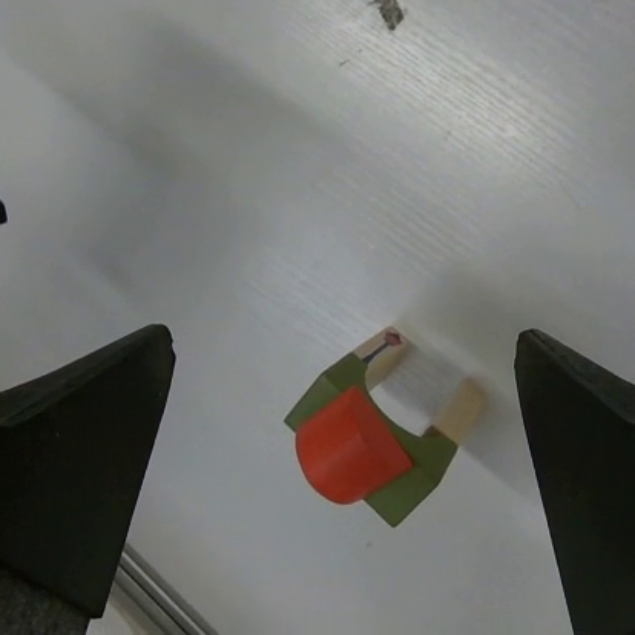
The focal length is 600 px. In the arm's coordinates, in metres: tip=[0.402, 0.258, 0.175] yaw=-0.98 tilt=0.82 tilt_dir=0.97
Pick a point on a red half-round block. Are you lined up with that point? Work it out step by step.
Red half-round block: pixel (348, 451)
Spot straight below the gripper: (476, 265)
Gap right in the picture: about -0.022 m
Gap up in the picture: about -0.055 m
Picture right, in the arm's axes = (cos(yaw), sin(yaw)) = (cos(-0.98), sin(-0.98)) = (0.557, -0.830)
Picture up, in the arm's axes = (-sin(yaw), cos(yaw)) = (0.830, 0.557)
Move = gap right * picture right + gap up * picture up = -0.022 * (0.557, -0.830) + (-0.055) * (0.830, 0.557) = (-0.058, -0.012) m
New position = tip + move = (0.402, 0.258) + (-0.058, -0.012) = (0.344, 0.246) m
Length of the move = sqrt((-0.058)^2 + (-0.012)^2) = 0.059 m
Lined up (within 0.02 m)? 0.059 >= 0.02, so no
